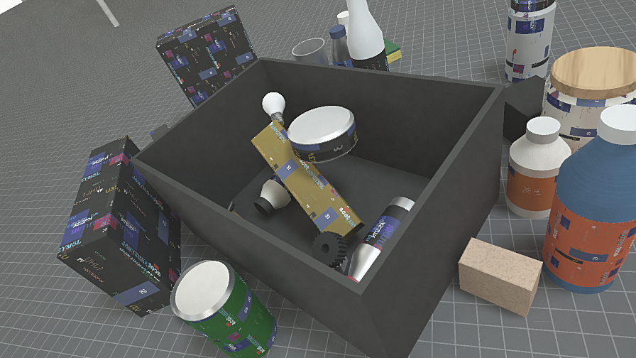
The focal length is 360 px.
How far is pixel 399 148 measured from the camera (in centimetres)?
52.4

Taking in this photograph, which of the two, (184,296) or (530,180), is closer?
(184,296)

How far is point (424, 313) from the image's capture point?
1.231ft

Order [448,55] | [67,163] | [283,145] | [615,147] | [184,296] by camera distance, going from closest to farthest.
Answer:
[615,147] → [184,296] → [283,145] → [448,55] → [67,163]

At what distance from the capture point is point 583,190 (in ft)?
0.94

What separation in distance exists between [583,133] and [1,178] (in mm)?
1277

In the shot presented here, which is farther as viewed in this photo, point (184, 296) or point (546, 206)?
point (546, 206)

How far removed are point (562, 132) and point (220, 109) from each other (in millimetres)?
452

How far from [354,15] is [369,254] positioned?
0.37m

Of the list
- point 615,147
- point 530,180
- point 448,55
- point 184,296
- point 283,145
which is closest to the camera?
point 615,147

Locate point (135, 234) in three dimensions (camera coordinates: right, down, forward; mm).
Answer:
(-235, 72, 468)

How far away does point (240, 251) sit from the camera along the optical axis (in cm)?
43.5

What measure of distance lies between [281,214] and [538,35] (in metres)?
0.47

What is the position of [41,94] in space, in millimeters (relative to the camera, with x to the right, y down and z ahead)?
(-1072, -326, 1412)

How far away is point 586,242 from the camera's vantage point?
1.031 ft

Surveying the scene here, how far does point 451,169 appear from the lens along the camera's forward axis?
1.032 ft

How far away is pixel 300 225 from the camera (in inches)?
21.23

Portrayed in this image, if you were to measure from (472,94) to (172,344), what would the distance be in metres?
0.47

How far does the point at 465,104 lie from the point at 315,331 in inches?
12.11

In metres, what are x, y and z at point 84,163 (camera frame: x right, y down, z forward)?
(-0.575, -0.038, 0.895)

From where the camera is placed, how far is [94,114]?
3.613ft

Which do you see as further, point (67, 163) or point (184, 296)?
point (67, 163)

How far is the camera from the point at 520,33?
55.7 centimetres
